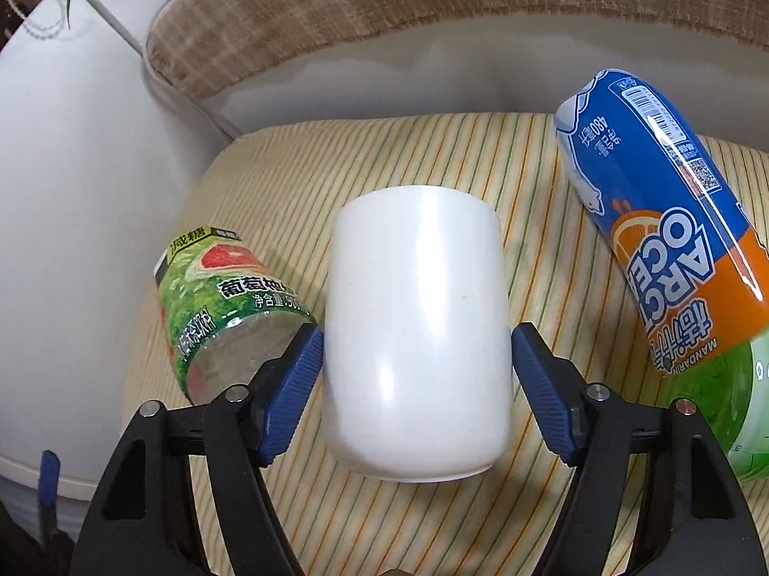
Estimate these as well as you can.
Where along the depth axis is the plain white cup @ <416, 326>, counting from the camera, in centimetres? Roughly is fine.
9

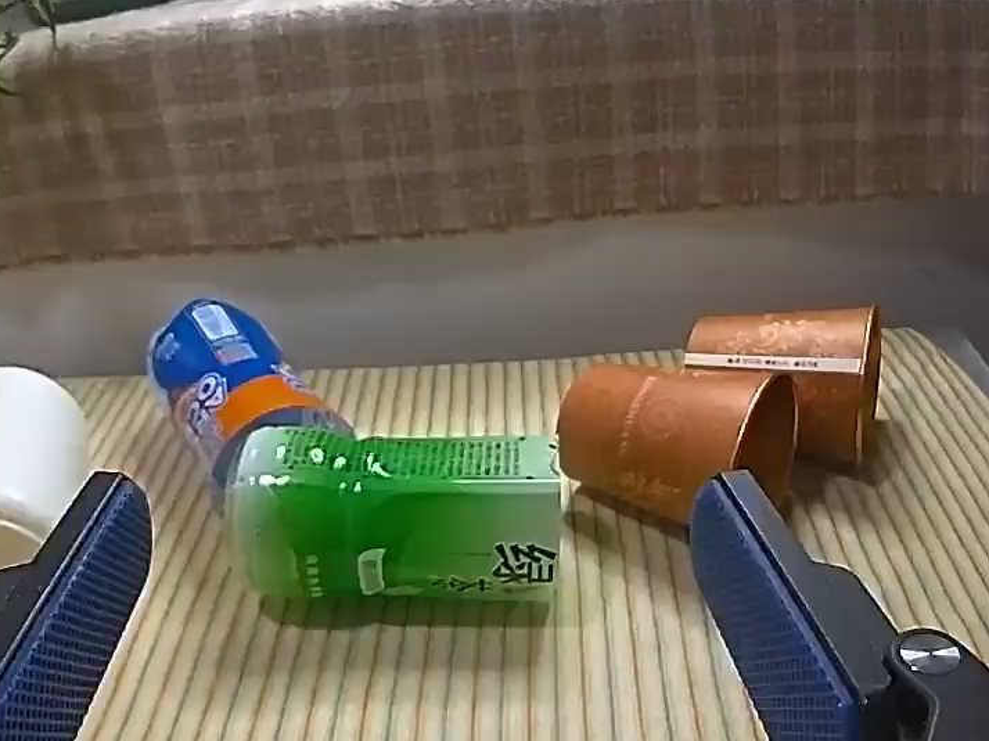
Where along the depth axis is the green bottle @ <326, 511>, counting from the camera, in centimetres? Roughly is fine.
28

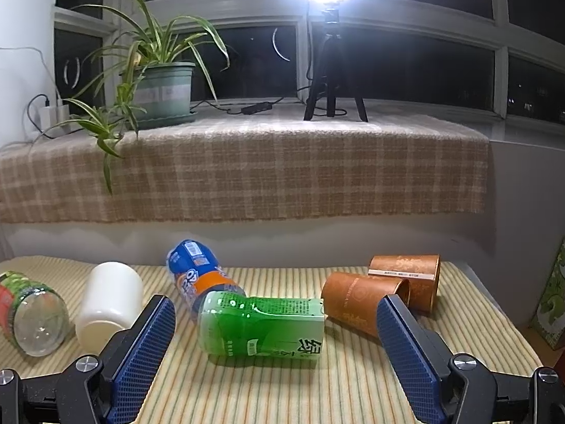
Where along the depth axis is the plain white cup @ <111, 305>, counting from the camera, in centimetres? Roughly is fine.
27

